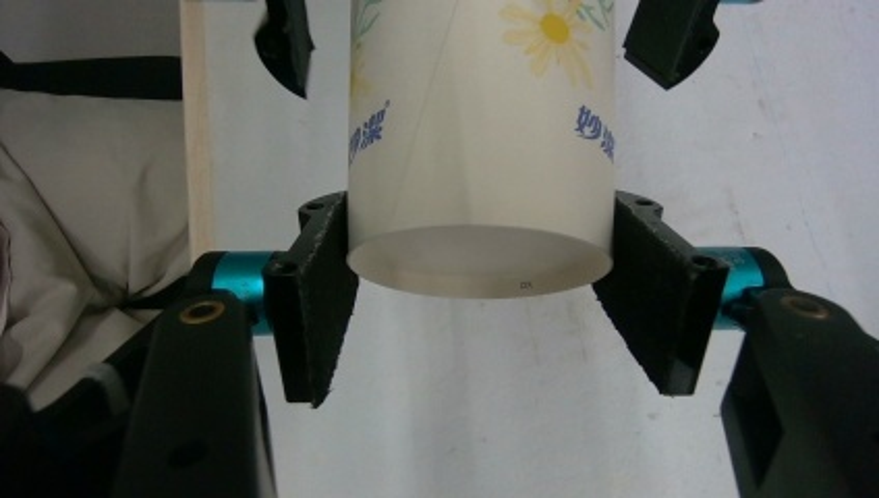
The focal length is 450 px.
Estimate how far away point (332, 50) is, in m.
0.233
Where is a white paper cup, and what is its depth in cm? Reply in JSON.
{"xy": [479, 154], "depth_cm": 6.7}
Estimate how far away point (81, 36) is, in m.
0.799
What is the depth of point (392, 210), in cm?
7.1
